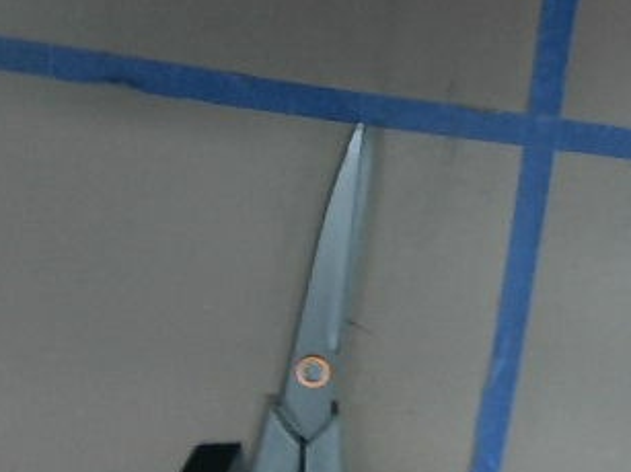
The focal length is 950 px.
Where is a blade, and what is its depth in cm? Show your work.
Pixel: (311, 384)
Endpoints: (300, 432), (361, 127)
Span in the image = sqrt((361 - 300)^2 + (432 - 127)^2) = 311 px
Physical span ≈ 10.5 cm
Distance = focal length * physical span / span in the image = 950 * 10.5 / 311 = 32.1 cm
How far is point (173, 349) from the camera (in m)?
0.31
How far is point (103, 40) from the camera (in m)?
0.29
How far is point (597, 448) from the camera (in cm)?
32.3
